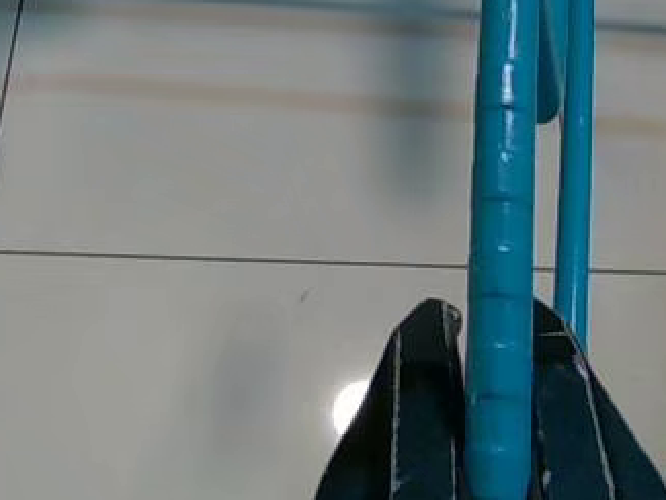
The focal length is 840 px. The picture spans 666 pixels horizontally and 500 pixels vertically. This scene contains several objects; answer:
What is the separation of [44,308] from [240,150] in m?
0.232

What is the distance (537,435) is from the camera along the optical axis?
76 millimetres

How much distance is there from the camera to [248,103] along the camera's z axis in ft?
2.766

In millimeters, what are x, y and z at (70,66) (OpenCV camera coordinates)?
(-260, -184, 844)

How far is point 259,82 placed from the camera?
2.794ft

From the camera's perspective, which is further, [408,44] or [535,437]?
[408,44]

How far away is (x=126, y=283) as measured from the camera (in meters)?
0.774

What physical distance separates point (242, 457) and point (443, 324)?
0.668m

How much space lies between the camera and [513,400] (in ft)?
0.240

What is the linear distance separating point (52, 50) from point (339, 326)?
402 mm

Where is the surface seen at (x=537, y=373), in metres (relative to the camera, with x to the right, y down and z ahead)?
(0.020, 0.012, 0.081)

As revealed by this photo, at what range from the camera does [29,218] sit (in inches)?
31.08

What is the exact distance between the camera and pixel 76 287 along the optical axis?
0.770 m

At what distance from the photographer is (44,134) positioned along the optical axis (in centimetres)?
81.8

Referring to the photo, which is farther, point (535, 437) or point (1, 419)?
point (1, 419)

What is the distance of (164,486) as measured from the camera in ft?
2.360

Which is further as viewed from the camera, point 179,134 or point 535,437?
point 179,134

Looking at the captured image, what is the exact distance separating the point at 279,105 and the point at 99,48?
0.191m

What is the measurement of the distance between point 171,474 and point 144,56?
0.412m

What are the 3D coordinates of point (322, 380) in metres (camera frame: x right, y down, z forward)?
(-0.007, 0.117, 0.756)

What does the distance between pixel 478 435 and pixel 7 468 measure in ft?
2.367
